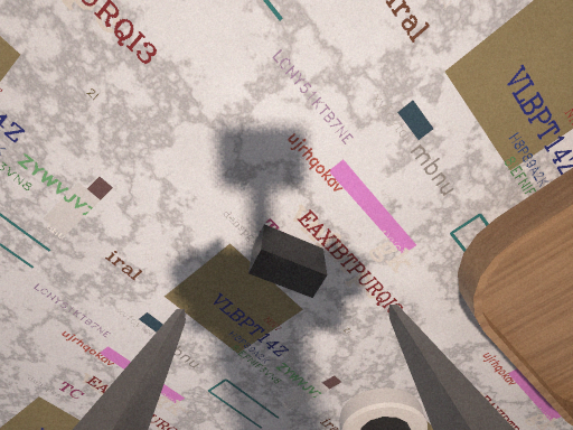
**Question:** How long would a straight line from the surface at (499, 312) to the block at pixel (288, 261) be? Measure in mm. Roughly is fine.
**Answer:** Approximately 211mm

**Question:** Estimate the camera's range to the block at pixel (288, 261). Measure in mm. Roughly is fine.
**Answer:** Approximately 287mm

**Question:** Tell me the distance from the camera to the surface at (449, 250). Measure in mm. Roughly is fine.
**Answer:** Approximately 326mm

**Question:** Checking: how far is the surface at (499, 312) from my camera right now? Measure in mm. Roughly is fine.
**Answer:** Approximately 352mm

